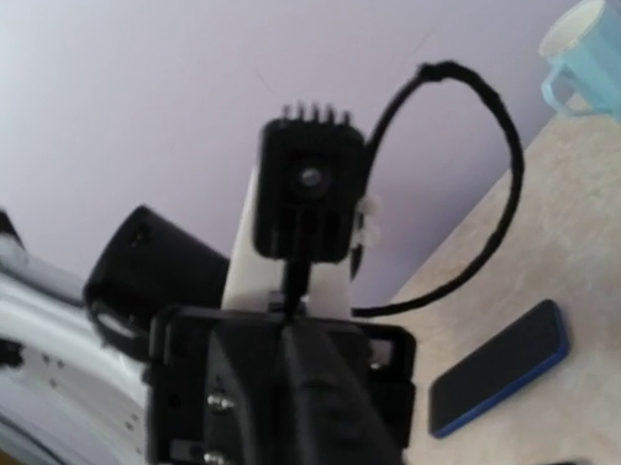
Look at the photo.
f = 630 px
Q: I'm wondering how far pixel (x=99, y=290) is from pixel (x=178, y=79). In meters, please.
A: approx. 0.503 m
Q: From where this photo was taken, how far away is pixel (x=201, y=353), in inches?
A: approx. 8.5 in
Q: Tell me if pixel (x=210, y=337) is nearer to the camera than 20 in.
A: yes
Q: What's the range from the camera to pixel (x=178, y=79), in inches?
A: approx. 29.1 in
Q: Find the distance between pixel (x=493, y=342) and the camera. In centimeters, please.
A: approx. 53.1 cm
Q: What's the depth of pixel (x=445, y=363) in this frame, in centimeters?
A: approx. 58.9 cm
